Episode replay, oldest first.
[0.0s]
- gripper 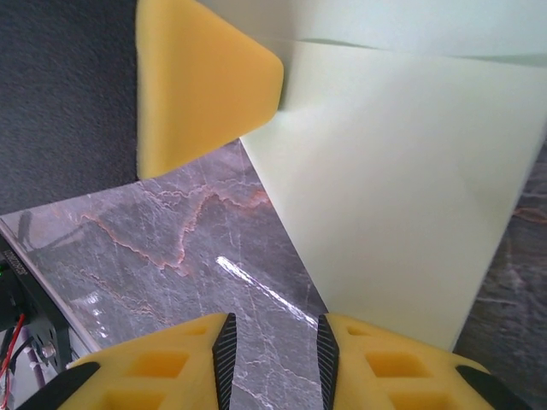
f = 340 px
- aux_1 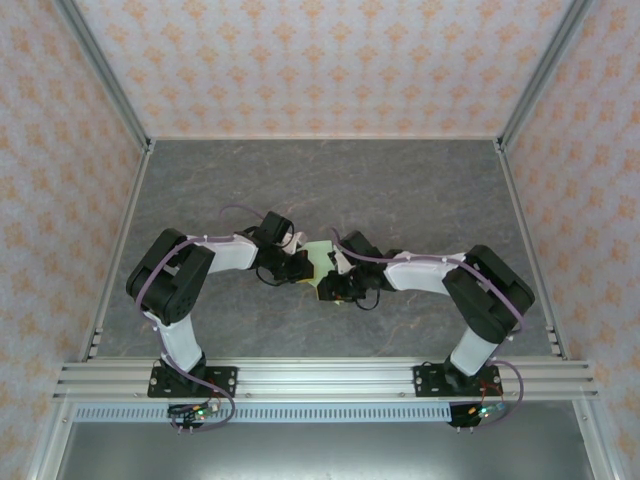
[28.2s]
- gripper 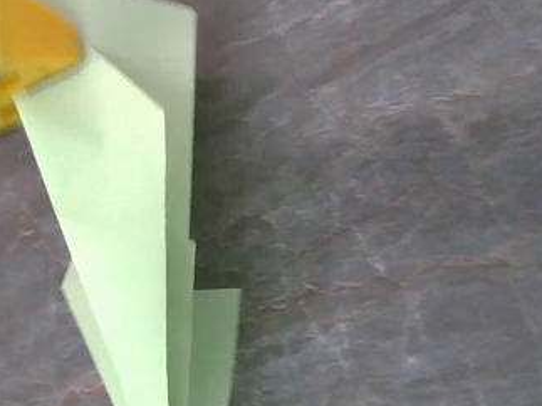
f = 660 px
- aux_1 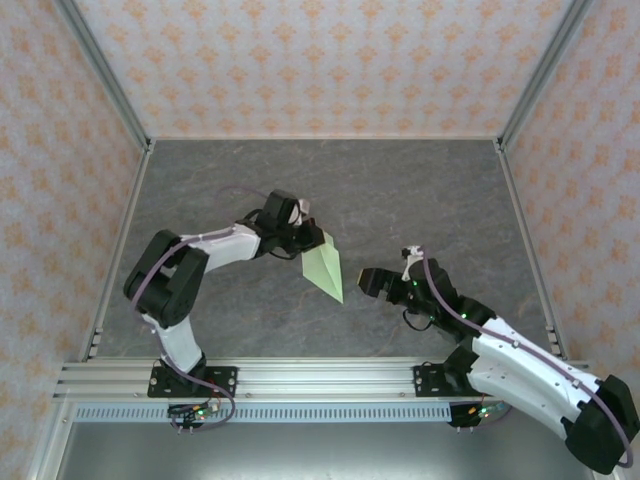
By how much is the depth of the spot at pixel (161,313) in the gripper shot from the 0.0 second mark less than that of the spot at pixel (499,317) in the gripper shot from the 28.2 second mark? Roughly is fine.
3 centimeters
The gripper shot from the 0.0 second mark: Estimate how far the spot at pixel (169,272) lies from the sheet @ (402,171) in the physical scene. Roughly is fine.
11 centimeters
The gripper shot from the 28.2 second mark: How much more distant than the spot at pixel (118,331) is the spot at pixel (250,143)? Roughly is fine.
6 centimeters
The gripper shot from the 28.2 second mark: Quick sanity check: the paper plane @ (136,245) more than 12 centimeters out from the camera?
yes
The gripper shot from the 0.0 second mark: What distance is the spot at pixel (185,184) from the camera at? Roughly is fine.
12 centimeters
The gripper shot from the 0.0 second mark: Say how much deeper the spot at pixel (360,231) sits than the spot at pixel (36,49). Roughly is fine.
3 centimeters
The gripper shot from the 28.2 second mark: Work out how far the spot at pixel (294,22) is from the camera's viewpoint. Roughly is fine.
27 centimeters
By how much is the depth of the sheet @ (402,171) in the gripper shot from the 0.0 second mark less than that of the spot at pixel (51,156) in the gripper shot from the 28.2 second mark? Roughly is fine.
14 centimeters
